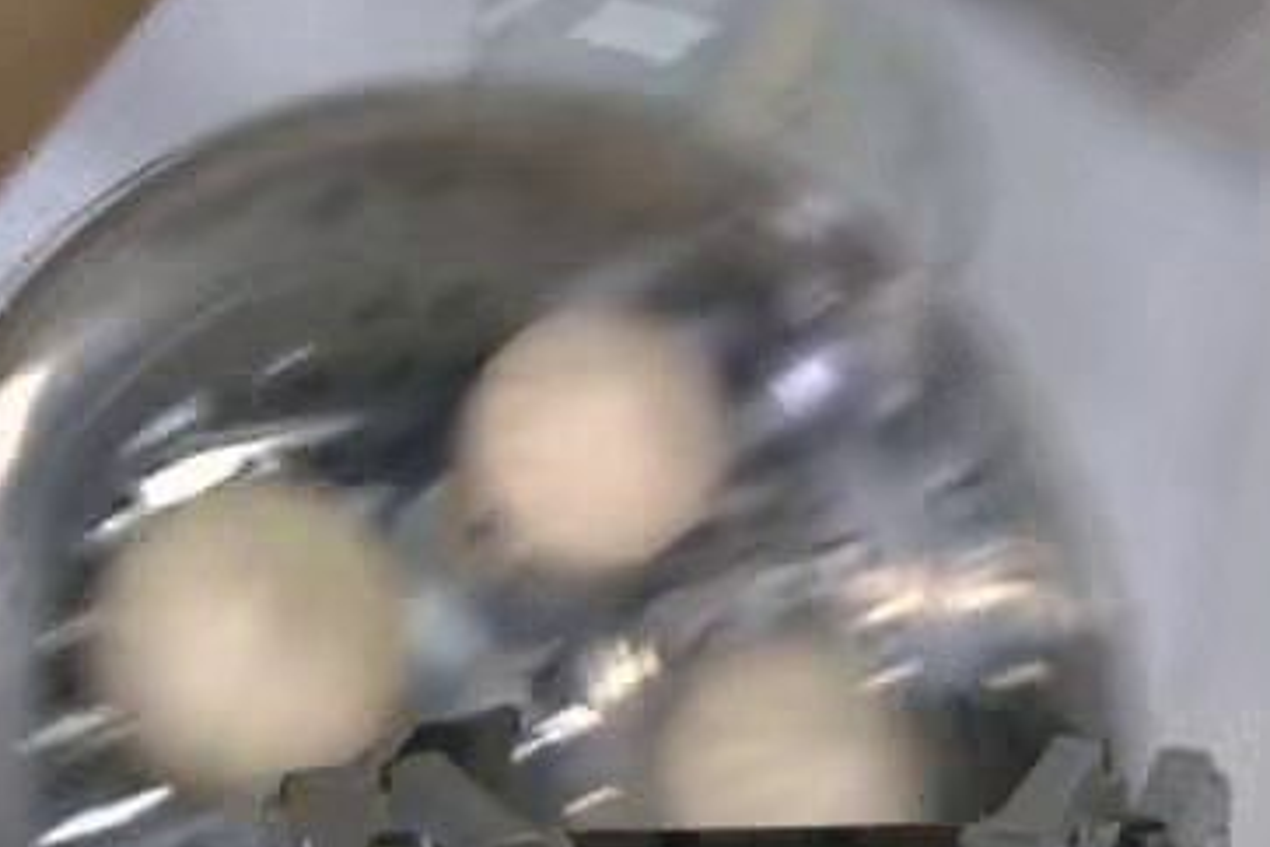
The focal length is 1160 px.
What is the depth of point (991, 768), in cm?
32.9
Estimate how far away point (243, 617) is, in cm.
26.7
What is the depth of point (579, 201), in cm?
34.3
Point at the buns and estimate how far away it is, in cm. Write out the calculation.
Position in the image: (593, 439)
Edge pixels: (487, 513), (705, 361)
Size in the image = √((705 - 487)² + (513 - 361)²) = 266 px
Real size ≈ 8.0 cm
Distance = focal length · real size / size in the image = 1160 · 8.0 / 266 = 34.9 cm
